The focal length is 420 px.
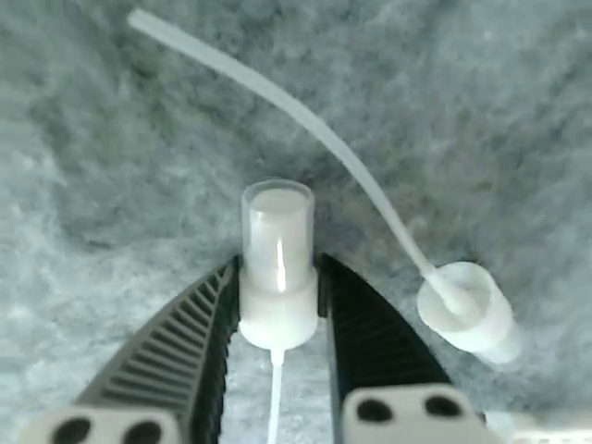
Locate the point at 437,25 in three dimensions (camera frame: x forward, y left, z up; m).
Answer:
(0.095, -0.032, 0.045)

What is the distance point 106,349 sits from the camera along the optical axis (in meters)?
0.138

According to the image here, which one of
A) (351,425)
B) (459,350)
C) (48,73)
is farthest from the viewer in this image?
(459,350)

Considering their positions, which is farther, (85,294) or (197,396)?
(85,294)

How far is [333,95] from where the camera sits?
3.94 inches

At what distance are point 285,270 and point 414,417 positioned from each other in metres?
0.050

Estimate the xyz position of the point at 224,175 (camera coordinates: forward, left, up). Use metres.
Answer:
(0.108, 0.018, 0.013)

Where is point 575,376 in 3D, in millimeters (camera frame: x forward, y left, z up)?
(170, -115, -62)

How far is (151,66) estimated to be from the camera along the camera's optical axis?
0.305 ft

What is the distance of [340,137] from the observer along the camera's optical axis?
0.347ft

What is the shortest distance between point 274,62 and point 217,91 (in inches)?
0.57

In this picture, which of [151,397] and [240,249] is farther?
[240,249]

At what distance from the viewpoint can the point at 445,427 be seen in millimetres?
71

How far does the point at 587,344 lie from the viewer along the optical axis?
16.0 centimetres

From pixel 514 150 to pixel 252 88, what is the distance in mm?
72

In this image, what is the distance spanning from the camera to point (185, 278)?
0.123 meters

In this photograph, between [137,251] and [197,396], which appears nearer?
[197,396]

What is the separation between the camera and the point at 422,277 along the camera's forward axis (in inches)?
5.21

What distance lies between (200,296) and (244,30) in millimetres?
64

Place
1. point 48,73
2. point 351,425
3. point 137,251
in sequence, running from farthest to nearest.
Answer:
1. point 137,251
2. point 48,73
3. point 351,425

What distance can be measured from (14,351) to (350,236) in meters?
0.112

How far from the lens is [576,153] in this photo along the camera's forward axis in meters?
0.115

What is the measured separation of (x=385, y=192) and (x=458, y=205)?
2.3cm
